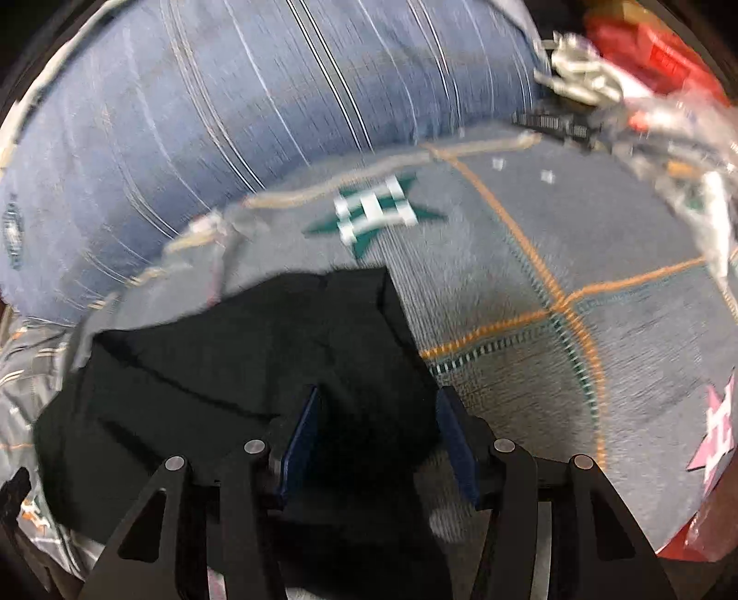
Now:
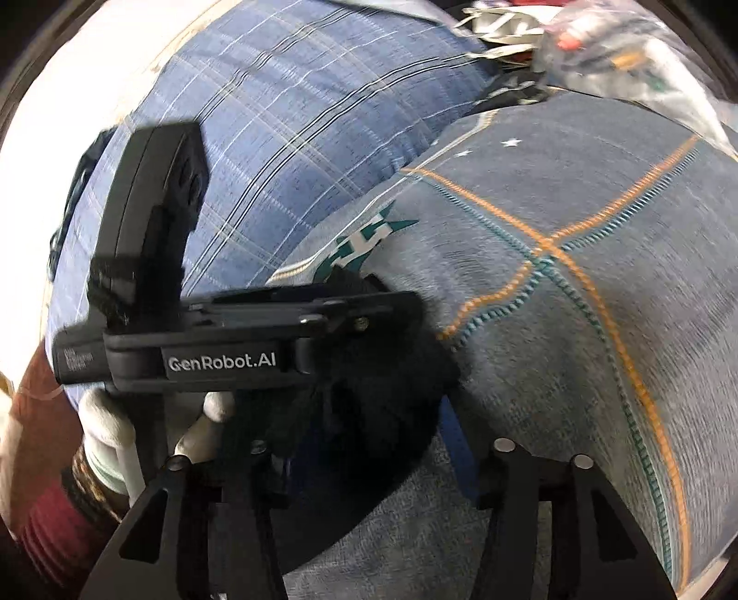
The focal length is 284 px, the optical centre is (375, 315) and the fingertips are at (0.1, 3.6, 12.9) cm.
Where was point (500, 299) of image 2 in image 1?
[509, 332]
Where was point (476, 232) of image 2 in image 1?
[501, 255]
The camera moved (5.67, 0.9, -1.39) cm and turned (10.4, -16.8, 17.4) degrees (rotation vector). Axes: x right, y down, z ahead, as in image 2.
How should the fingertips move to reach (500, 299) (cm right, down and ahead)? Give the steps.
Match in image 1: (509, 332)
Lens distortion: small
With the camera's turn undone = (509, 332) rotated by (-10.4, 16.8, -17.4) degrees = (641, 328)
Shift in x = 641 − 500 = 141 px
Pixels from centre = 641 − 375 = 266 px
Depth = (focal length × move right − pixels from centre × move ahead) / shift = (284 × 5.67 − 266 × (-1.39)) / 141 = (1610.28 − (-369.74)) / 141 = 1980.02 / 141 = 14.0 cm
Right of the camera ≈ 6.6 cm
Down from the camera ≈ -0.9 cm
Offset = (right, down, depth) − fingertips = (6.6, -0.9, 14.0) − (0.1, 3.6, 12.9) = (6.5, -4.5, 1.1) cm
Is that point where the fingertips would close? no
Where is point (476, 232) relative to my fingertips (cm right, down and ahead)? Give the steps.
Match in image 1: (501, 255)
Lens distortion: small
With the camera's turn undone = (501, 255) rotated by (-10.4, 16.8, -17.4) degrees = (589, 247)
Shift in x = 589 − 476 = 113 px
Pixels from centre = 589 − 375 = 214 px
Depth = (focal length × move right − pixels from centre × move ahead) / shift = (284 × 5.67 − 214 × (-1.39)) / 113 = (1610.28 − (-297.46)) / 113 = 1907.74 / 113 = 16.9 cm
Right of the camera ≈ 6.5 cm
Down from the camera ≈ -5.4 cm
Offset = (right, down, depth) − fingertips = (6.5, -5.4, 16.9) − (0.1, 3.6, 12.9) = (6.4, -9.0, 4.0) cm
Is that point where the fingertips would close? no
